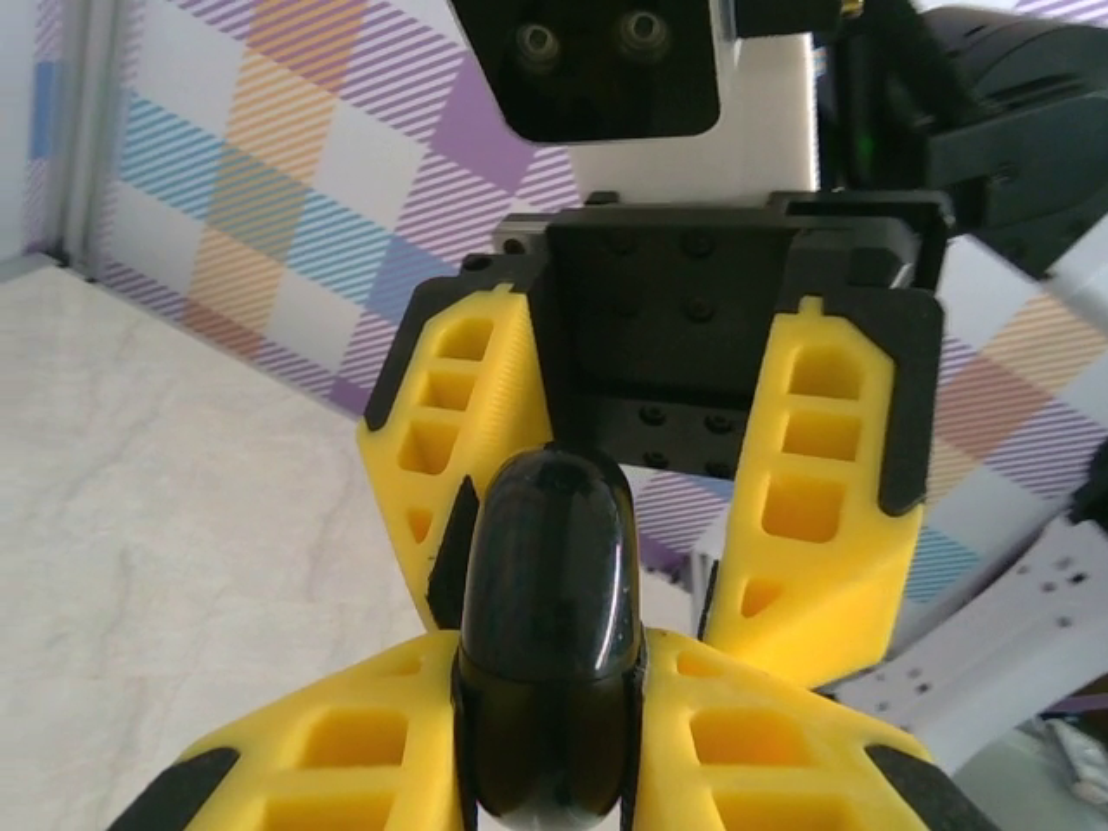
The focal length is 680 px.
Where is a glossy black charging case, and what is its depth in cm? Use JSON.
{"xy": [551, 643], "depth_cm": 6.8}
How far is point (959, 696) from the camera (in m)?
0.385
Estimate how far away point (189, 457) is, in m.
0.542
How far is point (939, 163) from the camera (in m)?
0.177
